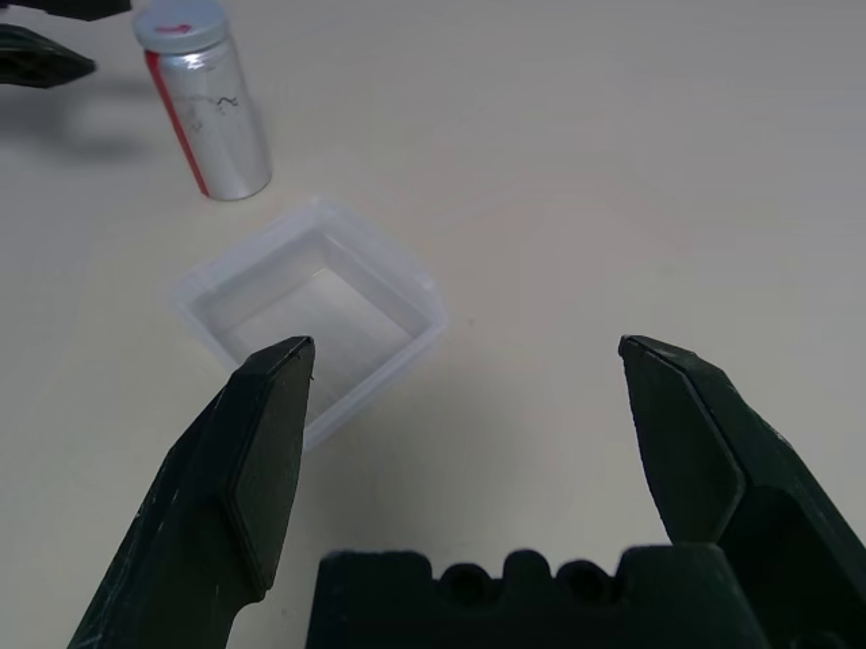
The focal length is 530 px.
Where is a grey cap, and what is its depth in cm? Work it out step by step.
Pixel: (181, 26)
Opposite edges: (133, 27), (228, 27)
Size in the image = 228 − 133 = 95 px
True size ≈ 5.1 cm
Depth = focal length × true size / size in the image = 530 × 5.1 / 95 = 28.5 cm
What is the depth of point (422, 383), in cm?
29.2
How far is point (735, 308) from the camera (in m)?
0.322
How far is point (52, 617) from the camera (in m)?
0.224
